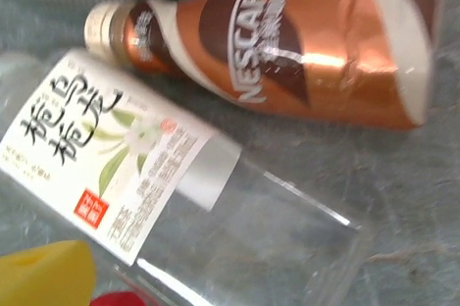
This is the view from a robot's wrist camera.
<question>If the photo were cut along a vertical line running between the white-label bottle @ x=161, y=178 and the nescafe bottle @ x=289, y=50, which piece would hold the white-label bottle @ x=161, y=178, the right or left one?</question>
<answer>left</answer>
<question>If a zoomed-in crop is centered on the white-label bottle @ x=161, y=178 and I want it on the nescafe bottle @ x=289, y=50 instead, which way do I slide the crop, left or right?</question>
<answer>right</answer>
